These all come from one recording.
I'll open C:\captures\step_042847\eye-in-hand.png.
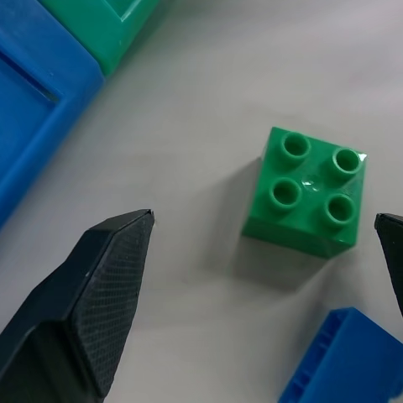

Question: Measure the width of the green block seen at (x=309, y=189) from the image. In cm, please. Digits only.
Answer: 3.2

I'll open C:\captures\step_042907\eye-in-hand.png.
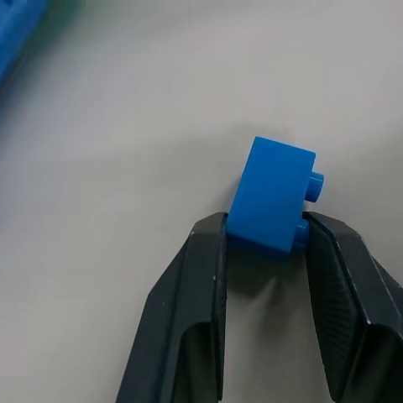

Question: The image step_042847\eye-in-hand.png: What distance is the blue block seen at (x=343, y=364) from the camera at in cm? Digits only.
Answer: 9.1

